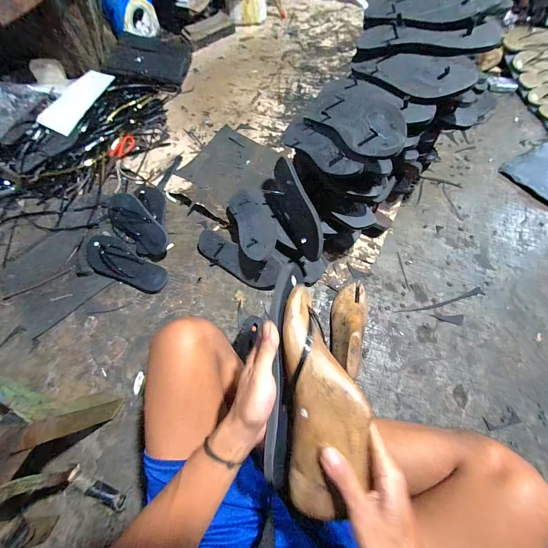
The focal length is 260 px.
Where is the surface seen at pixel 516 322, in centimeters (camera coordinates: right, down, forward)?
(58.9, 11.9, 62.3)

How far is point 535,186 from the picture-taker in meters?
0.805

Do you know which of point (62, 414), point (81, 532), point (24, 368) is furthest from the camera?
point (24, 368)

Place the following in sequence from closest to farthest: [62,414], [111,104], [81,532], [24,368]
[62,414], [81,532], [24,368], [111,104]

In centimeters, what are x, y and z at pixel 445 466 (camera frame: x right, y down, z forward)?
(24.3, 27.3, 36.2)

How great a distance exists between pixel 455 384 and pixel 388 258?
0.334 metres

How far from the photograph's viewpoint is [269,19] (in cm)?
121.6

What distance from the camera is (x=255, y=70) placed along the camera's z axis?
107.2 centimetres

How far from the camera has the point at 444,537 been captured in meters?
0.333

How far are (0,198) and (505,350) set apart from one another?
147.9 centimetres

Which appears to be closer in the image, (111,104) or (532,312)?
(532,312)

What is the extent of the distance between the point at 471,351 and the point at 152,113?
1264mm

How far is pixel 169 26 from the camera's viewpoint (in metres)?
1.227

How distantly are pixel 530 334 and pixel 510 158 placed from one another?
600 mm

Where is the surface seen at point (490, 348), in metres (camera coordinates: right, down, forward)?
(0.509, 0.176, 0.600)

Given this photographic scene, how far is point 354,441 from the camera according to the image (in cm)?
26.2

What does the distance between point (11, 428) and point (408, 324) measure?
0.763 meters

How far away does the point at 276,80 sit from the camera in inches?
41.11

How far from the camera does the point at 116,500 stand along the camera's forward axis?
1.490 feet

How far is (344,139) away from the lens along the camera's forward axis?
20.07 inches

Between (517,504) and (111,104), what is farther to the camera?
(111,104)

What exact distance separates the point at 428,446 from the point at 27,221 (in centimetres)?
115.6
